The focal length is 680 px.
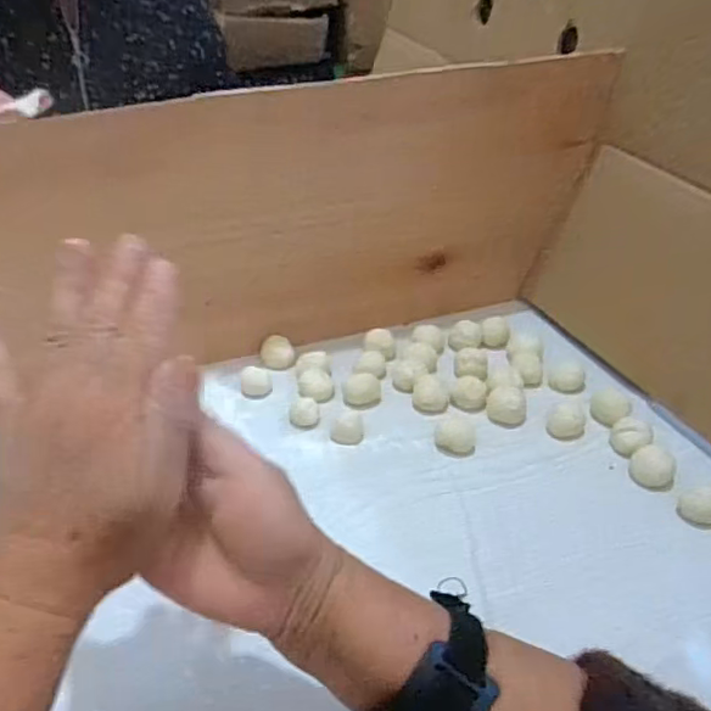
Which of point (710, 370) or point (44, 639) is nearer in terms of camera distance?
point (44, 639)

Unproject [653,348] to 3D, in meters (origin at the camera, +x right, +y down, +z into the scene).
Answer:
(0.272, 0.001, 0.644)

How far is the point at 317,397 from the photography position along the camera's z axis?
23.42 inches

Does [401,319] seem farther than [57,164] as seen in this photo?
Yes

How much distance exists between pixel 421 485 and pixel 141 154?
1.035 feet

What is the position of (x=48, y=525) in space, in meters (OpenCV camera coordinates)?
(-0.126, 0.071, 0.269)

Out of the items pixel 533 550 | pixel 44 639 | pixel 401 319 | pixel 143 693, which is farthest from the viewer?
pixel 401 319

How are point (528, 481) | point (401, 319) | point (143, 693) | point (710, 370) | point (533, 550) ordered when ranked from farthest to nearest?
point (401, 319) > point (710, 370) > point (528, 481) > point (533, 550) > point (143, 693)

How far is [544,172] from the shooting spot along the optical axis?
633 millimetres

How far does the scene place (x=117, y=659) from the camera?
0.388 meters

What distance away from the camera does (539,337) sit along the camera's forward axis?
64.9 cm

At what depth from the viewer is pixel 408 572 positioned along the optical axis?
0.452 m

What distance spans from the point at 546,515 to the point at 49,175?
0.426 m

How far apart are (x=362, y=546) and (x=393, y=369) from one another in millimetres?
209

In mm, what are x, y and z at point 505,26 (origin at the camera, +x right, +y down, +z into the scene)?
(152, -320, 771)

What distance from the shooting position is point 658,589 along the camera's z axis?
1.439ft

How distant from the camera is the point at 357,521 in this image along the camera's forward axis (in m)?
0.484

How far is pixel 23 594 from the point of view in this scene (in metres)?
0.254

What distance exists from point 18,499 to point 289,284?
15.11 inches

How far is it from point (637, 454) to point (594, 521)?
74 mm

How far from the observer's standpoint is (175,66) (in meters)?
1.112

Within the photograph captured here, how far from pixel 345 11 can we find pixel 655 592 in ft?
5.479

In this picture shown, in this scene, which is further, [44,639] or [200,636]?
[200,636]
